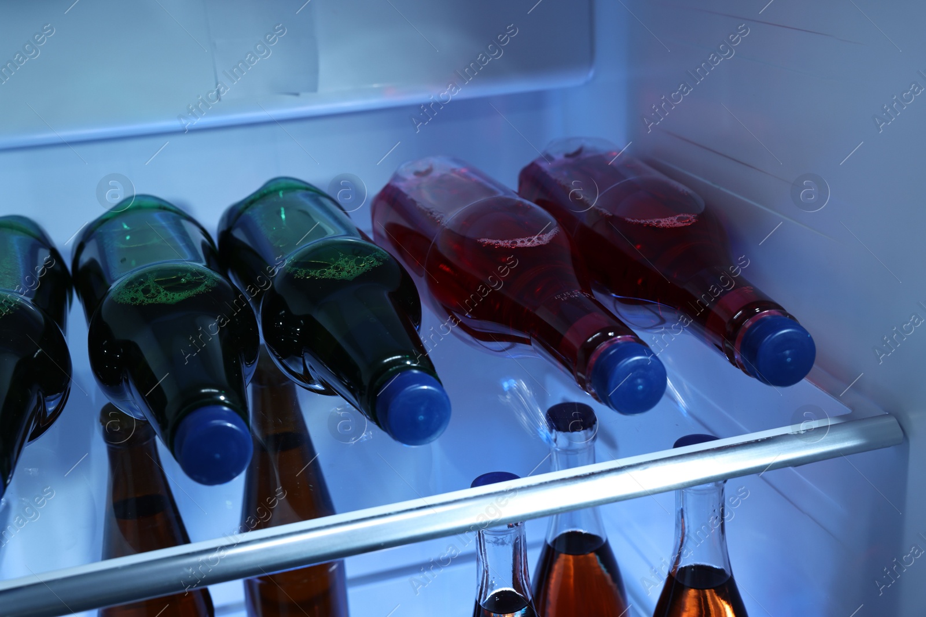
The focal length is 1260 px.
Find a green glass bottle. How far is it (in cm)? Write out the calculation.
Position in the image: (169, 334)
Edges: (120, 206), (225, 481)
Size in pixels = √((225 − 120)² + (481 − 206)²) = 294 px
Physical size ≈ 12.7 cm
Distance = focal length × physical size ÷ size in pixels = 1260 × 12.7 ÷ 294 = 54.4 cm
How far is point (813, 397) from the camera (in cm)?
58.3
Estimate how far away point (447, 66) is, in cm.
73.3
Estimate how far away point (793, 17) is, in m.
0.580
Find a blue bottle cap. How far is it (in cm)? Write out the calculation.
Position in the image: (212, 445)
Edges: (203, 407), (222, 483)
Size in pixels = √((222 − 203)² + (483 − 407)²) = 78 px
Physical size ≈ 2.9 cm
Distance = focal length × physical size ÷ size in pixels = 1260 × 2.9 ÷ 78 = 46.8 cm
